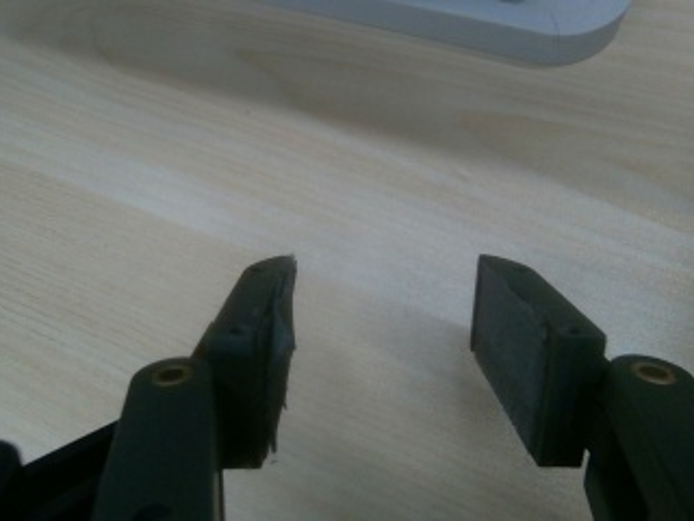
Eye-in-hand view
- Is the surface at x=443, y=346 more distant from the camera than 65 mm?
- Yes
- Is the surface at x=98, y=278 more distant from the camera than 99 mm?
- Yes
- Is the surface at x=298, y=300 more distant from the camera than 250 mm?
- No
